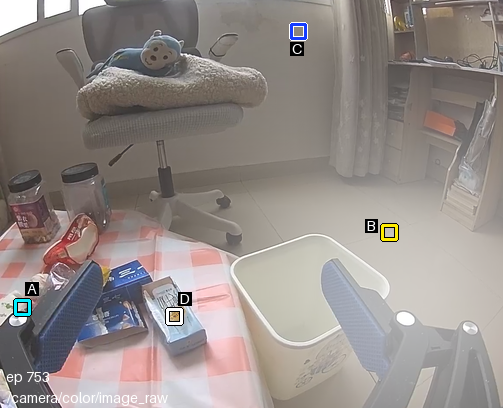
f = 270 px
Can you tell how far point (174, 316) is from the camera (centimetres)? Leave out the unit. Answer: 33.1
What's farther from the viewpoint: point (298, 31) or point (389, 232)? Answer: point (298, 31)
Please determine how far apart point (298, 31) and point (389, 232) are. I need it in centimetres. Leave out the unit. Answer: 117.5
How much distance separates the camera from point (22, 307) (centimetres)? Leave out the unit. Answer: 28.0
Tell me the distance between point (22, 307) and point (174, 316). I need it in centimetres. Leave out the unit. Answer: 25.2
